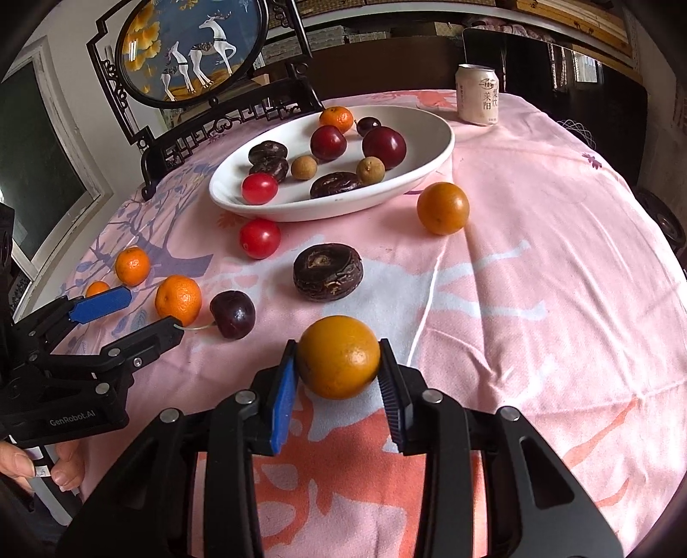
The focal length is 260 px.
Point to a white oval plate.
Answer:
(437, 150)

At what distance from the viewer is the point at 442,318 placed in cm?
13.4

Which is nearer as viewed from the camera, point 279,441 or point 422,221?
point 279,441

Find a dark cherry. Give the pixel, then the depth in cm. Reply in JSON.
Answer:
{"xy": [232, 314], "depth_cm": 14.3}

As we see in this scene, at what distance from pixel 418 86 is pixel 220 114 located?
2.754ft

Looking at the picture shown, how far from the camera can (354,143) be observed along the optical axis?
28.9cm

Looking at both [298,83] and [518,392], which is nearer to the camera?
[518,392]

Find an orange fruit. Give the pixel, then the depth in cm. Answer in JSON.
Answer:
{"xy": [338, 356], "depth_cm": 9.9}

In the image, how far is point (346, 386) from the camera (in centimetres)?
9.8

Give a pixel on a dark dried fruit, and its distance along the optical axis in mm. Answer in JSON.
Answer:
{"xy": [328, 271], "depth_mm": 147}

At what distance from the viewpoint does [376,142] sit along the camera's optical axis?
20.6cm

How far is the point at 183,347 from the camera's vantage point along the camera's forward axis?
0.160 metres

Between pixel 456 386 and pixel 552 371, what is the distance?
5.4cm

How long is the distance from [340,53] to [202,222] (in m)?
1.047

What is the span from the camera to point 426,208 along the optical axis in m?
0.163

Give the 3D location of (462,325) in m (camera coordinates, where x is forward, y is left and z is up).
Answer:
(0.128, -0.065, -0.024)

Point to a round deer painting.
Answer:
[193,51]

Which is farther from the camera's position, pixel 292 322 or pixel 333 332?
pixel 292 322

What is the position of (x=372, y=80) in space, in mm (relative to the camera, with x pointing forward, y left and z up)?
(862, -133, 826)

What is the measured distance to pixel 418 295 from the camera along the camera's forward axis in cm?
14.6

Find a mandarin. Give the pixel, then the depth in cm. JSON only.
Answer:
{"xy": [178, 299], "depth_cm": 15.9}

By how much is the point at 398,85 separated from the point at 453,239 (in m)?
1.037

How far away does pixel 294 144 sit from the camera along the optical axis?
32.2 centimetres
